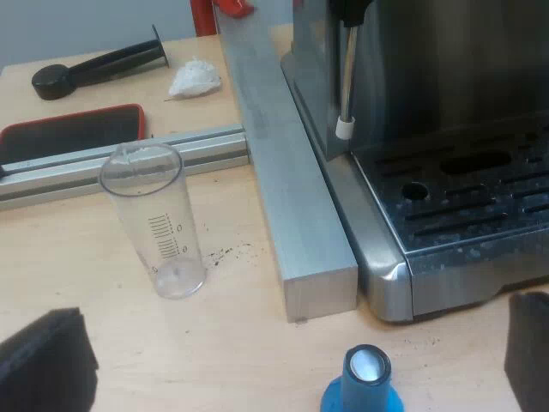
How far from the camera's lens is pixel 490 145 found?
0.412 m

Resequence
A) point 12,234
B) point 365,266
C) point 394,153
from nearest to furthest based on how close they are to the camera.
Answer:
point 365,266 → point 394,153 → point 12,234

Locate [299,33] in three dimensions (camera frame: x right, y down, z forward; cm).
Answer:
(1.7, -16.9, 47.4)

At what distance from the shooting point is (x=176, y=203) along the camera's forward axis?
0.336 m

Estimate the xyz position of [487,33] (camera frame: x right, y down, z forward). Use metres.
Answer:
(0.146, -0.132, 0.373)

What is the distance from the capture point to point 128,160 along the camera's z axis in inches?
13.91

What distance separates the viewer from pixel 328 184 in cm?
41.0

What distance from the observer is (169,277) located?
1.252ft

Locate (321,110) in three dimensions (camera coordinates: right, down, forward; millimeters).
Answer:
(33, -89, 425)

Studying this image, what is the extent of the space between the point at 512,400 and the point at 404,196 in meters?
0.150

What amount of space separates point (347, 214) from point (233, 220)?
0.395 feet

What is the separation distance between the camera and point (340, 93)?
1.255 feet

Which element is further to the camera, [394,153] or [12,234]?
[12,234]

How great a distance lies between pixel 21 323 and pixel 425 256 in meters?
0.300

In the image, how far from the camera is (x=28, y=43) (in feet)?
2.382

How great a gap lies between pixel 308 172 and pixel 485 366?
18.7 centimetres

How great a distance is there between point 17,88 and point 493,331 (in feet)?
1.959

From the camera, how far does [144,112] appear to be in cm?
56.4

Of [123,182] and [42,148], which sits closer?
[123,182]

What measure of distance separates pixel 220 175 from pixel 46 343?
1.334ft

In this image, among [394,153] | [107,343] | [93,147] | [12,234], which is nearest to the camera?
[107,343]

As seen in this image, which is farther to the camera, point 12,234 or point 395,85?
point 12,234

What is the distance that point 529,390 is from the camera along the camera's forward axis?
0.110 meters
